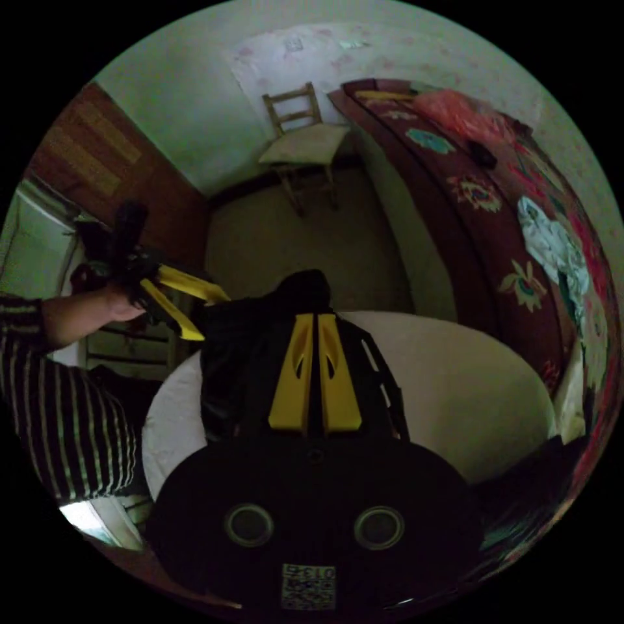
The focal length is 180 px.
For this image, determine the depth of the point at (411, 167).
A) 18.9 in
B) 5.2 in
C) 9.9 in
A)

For this image, determine the depth of the point at (372, 278).
A) 15.0 in
B) 44.3 in
C) 25.8 in
D) 8.7 in
B)

For this image, determine the depth of the point at (372, 448).
A) 1.8 in
B) 3.2 in
C) 5.6 in
A)

For this image, determine the depth of the point at (468, 254).
A) 40.3 in
B) 14.1 in
C) 23.8 in
B)

For this image, determine the depth of the point at (259, 214).
A) 28.4 in
B) 58.6 in
B)

For this image, determine the depth of the point at (356, 213).
A) 86.5 in
B) 28.5 in
C) 49.7 in
D) 16.4 in
C)

